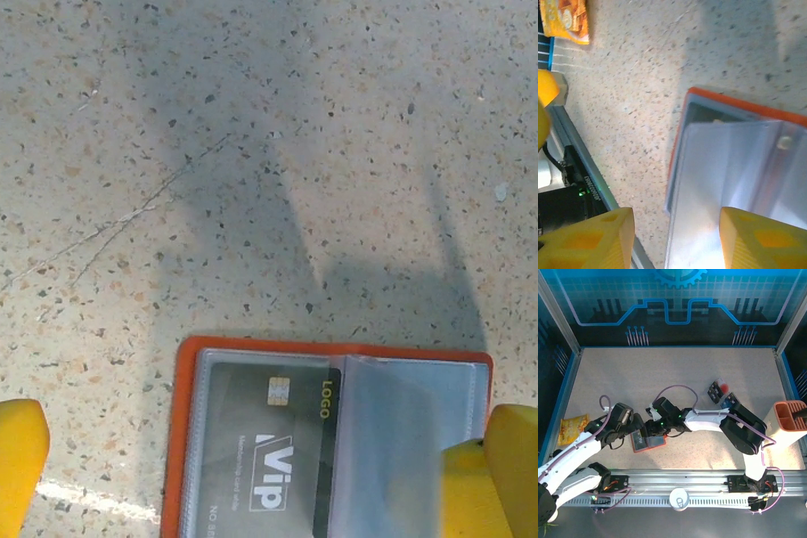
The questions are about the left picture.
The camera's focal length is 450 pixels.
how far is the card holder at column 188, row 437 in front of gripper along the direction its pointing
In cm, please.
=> Around 5.9cm to go.
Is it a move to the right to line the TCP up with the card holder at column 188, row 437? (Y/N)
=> N
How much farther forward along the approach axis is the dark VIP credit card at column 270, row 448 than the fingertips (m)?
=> Something like 0.062m.
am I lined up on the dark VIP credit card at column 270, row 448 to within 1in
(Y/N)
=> N
